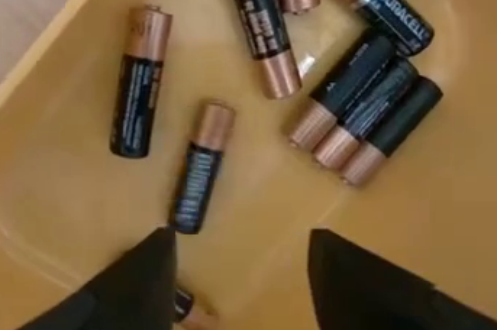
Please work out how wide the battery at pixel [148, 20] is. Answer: 0.013 m
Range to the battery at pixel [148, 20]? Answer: 0.145 m
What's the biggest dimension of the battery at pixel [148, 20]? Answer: 0.049 m
